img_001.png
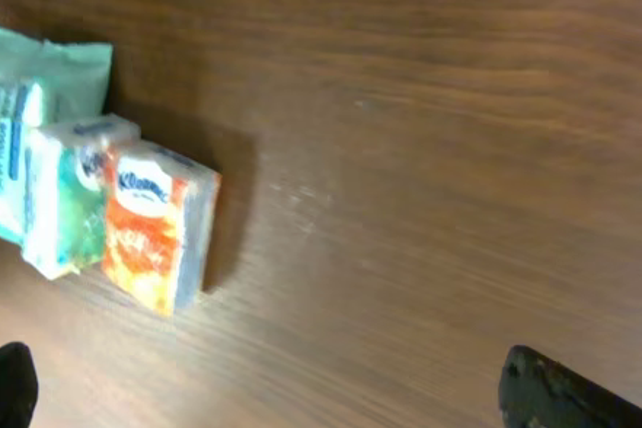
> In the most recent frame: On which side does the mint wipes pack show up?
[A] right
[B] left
B
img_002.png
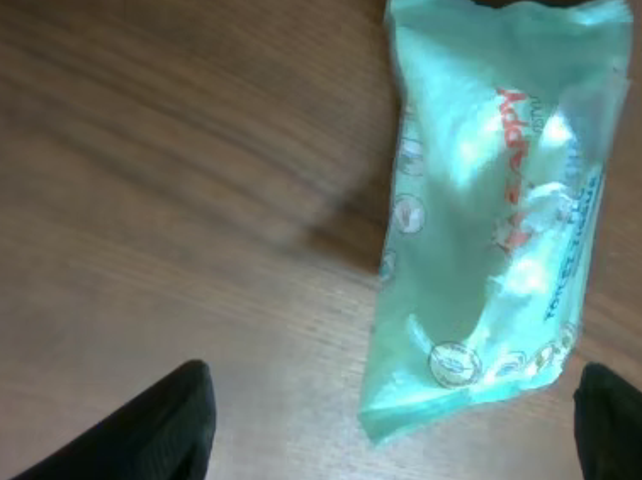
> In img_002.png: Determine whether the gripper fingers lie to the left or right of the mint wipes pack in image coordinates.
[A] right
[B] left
B
